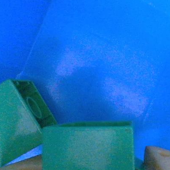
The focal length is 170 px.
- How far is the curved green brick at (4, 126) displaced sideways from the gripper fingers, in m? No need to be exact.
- Left: 0.05 metres
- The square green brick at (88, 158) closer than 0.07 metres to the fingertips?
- Yes
